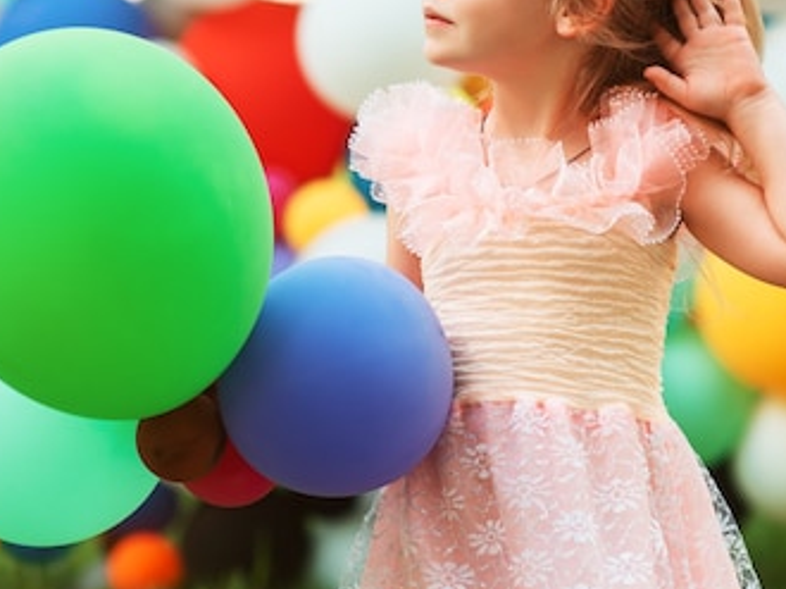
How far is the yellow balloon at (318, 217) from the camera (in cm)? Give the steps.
Edge pixels: (282, 237), (359, 192)
Physical size ≈ 15.5 cm
Size in pixels = sqrt((359 - 282)^2 + (237 - 192)^2) = 89 px
Focal length ≈ 1970 px
Distance from the camera = focal length * physical size / size in pixels = 1970 * 15.5 / 89 = 343.1 cm
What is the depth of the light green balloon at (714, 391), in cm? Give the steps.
Edge pixels: (662, 360), (740, 438)
Physical size ≈ 19.5 cm
Size in pixels = sqrt((740 - 662)^2 + (438 - 360)^2) = 110 px
Distance from the camera = focal length * physical size / size in pixels = 1970 * 19.5 / 110 = 349.2 cm
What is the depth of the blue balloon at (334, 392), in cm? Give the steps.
Edge pixels: (334, 256), (334, 496)
Physical size ≈ 20.6 cm
Size in pixels = 496 - 256 = 240 px
Distance from the camera = focal length * physical size / size in pixels = 1970 * 20.6 / 240 = 169.1 cm
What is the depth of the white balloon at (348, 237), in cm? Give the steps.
Edge pixels: (299, 253), (386, 257)
Physical size ≈ 13.8 cm
Size in pixels = sqrt((386 - 299)^2 + (257 - 253)^2) = 87 px
Distance from the camera = focal length * physical size / size in pixels = 1970 * 13.8 / 87 = 312.5 cm
